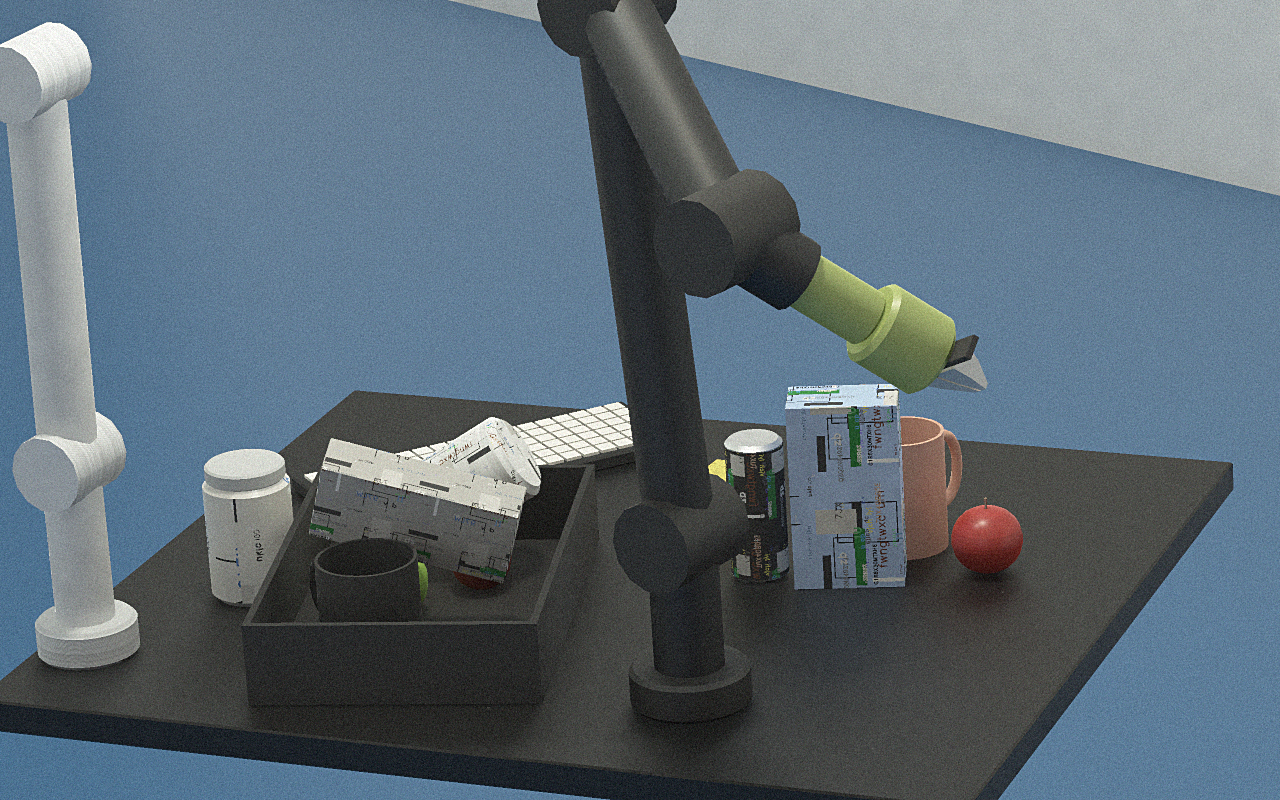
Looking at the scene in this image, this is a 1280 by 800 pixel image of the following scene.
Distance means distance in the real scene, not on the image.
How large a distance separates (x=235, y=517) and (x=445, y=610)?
20.9 centimetres

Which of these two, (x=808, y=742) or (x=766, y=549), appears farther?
(x=766, y=549)

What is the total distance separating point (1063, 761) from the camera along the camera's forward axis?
19.707ft

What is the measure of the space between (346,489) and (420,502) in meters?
0.07

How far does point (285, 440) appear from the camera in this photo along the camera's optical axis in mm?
7151

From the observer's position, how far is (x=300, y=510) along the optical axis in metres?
4.80

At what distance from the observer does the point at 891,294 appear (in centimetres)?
417.0

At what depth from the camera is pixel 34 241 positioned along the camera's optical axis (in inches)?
178.99

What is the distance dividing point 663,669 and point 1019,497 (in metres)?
0.57

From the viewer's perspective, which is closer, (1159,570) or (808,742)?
(808,742)

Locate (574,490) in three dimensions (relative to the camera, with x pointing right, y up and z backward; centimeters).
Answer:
(-6.1, -8.4, -486.9)

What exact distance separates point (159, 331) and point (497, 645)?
315.4 centimetres

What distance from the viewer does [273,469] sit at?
4.75m

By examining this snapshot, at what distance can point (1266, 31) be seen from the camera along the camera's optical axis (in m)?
7.81

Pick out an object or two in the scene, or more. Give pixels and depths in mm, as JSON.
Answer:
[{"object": "box", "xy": [846, 486], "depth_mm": 4706}]

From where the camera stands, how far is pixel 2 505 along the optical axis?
698.3 centimetres

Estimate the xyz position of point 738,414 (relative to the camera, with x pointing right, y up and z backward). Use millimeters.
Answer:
(134, -20, -7140)

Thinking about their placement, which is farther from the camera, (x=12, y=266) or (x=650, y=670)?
(x=12, y=266)
